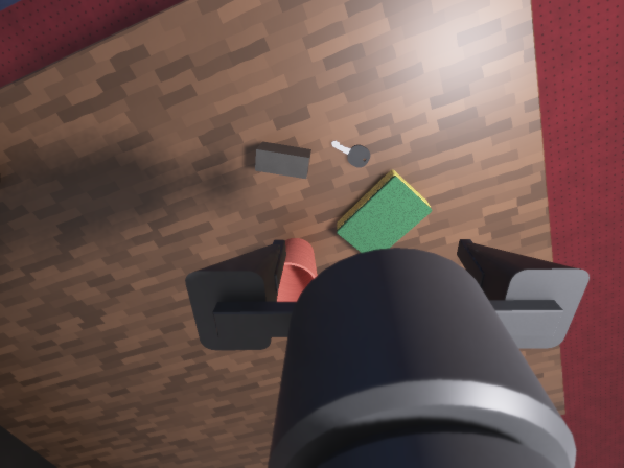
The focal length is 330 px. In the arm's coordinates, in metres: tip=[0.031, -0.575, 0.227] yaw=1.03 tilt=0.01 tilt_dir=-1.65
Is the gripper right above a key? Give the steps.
Key: pixel (354, 154)
Going straight down, the gripper lands at: (350, 124)
Gap right in the picture ~ 0.006 m
Gap up in the picture ~ -0.035 m
Picture right, in the arm's axes = (cos(yaw), sin(yaw)) = (cos(1.03), sin(1.03)) = (0.515, 0.857)
Picture up, in the arm's axes = (-sin(yaw), cos(yaw)) = (-0.857, 0.515)
Move = gap right * picture right + gap up * picture up = 0.006 * (0.515, 0.857) + (-0.035) * (-0.857, 0.515) = (0.033, -0.013) m
New position = tip + move = (0.031, -0.575) + (0.033, -0.013) = (0.064, -0.588) m
Distance to move = sqrt(0.033**2 + (-0.013)**2) = 0.035 m
Lined up (within 0.02 m)? 0.035 >= 0.02, so no
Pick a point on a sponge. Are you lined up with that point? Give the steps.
Sponge: pixel (383, 214)
Going straight down, the gripper lands at: (350, 124)
Gap right in the picture ~ 0.042 m
Gap up in the picture ~ -0.105 m
Picture right, in the arm's axes = (cos(yaw), sin(yaw)) = (cos(1.03), sin(1.03)) = (0.515, 0.857)
Picture up, in the arm's axes = (-sin(yaw), cos(yaw)) = (-0.857, 0.515)
Move = gap right * picture right + gap up * picture up = 0.042 * (0.515, 0.857) + (-0.105) * (-0.857, 0.515) = (0.112, -0.018) m
New position = tip + move = (0.031, -0.575) + (0.112, -0.018) = (0.143, -0.593) m
Distance to move = sqrt(0.112**2 + (-0.018)**2) = 0.113 m
Lined up (within 0.02 m)? 0.113 >= 0.02, so no
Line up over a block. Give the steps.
Block: pixel (282, 160)
Going straight down, the gripper lands at: (350, 124)
Gap right in the picture ~ -0.078 m
Gap up in the picture ~ -0.033 m
Picture right, in the arm's axes = (cos(yaw), sin(yaw)) = (cos(1.03), sin(1.03)) = (0.515, 0.857)
Picture up, in the arm's axes = (-sin(yaw), cos(yaw)) = (-0.857, 0.515)
Move = gap right * picture right + gap up * picture up = -0.078 * (0.515, 0.857) + (-0.033) * (-0.857, 0.515) = (-0.012, -0.084) m
New position = tip + move = (0.031, -0.575) + (-0.012, -0.084) = (0.019, -0.659) m
Distance to move = sqrt((-0.012)**2 + (-0.084)**2) = 0.085 m
Lined up already (within 0.02 m)? 0.085 >= 0.02, so no
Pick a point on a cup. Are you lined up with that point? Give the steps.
Cup: pixel (294, 274)
Going straight down, the gripper lands at: (350, 124)
Gap right in the picture ~ -0.077 m
Gap up in the picture ~ -0.206 m
Picture right, in the arm's axes = (cos(yaw), sin(yaw)) = (cos(1.03), sin(1.03)) = (0.515, 0.857)
Picture up, in the arm's axes = (-sin(yaw), cos(yaw)) = (-0.857, 0.515)
Move = gap right * picture right + gap up * picture up = -0.077 * (0.515, 0.857) + (-0.206) * (-0.857, 0.515) = (0.137, -0.172) m
New position = tip + move = (0.031, -0.575) + (0.137, -0.172) = (0.168, -0.747) m
Distance to move = sqrt(0.137**2 + (-0.172)**2) = 0.220 m
Lined up (within 0.02 m)? 0.220 >= 0.02, so no
